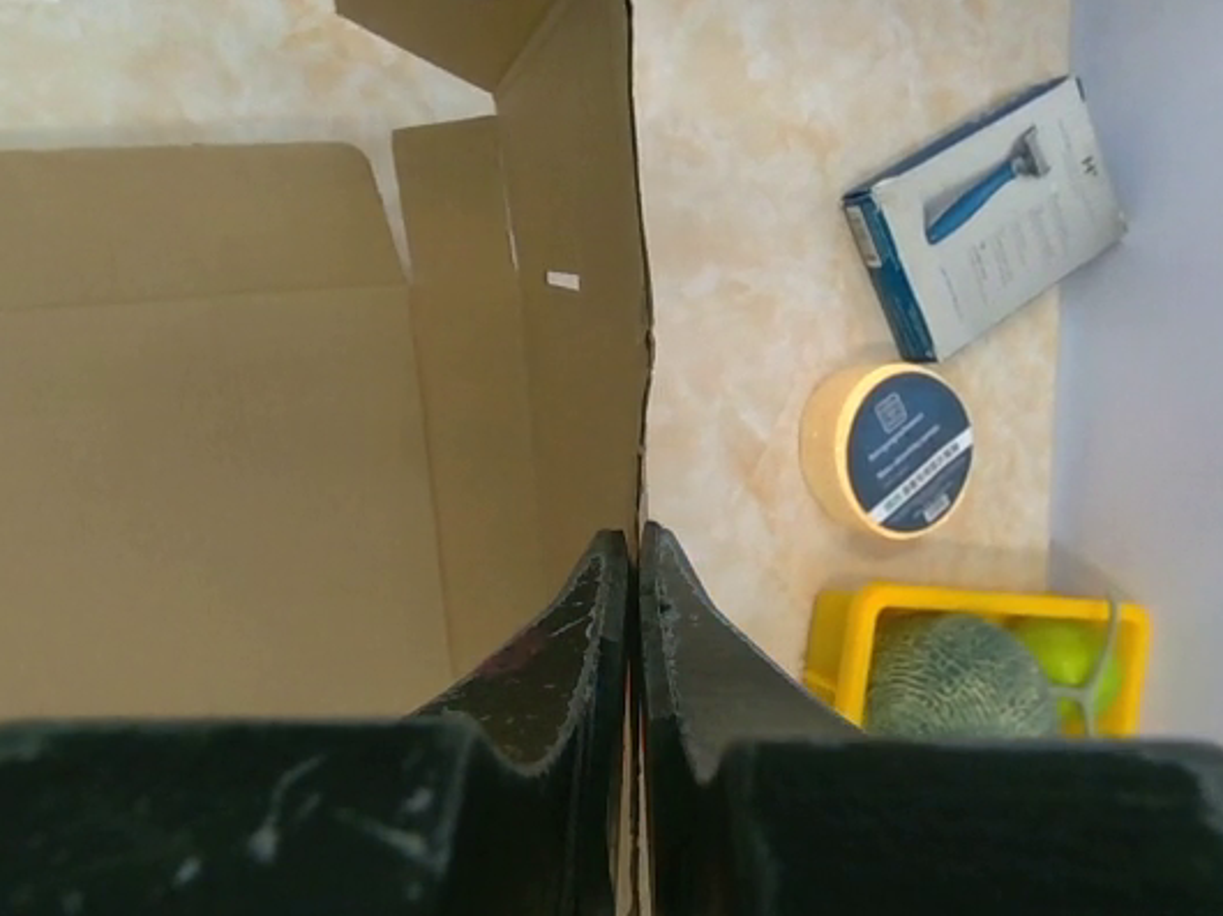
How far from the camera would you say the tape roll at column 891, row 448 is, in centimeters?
52.4 centimeters
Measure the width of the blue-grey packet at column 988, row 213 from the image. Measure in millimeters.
117 millimeters
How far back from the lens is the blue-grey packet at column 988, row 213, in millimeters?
555 millimeters
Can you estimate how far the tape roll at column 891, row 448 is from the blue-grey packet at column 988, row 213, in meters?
0.162 meters
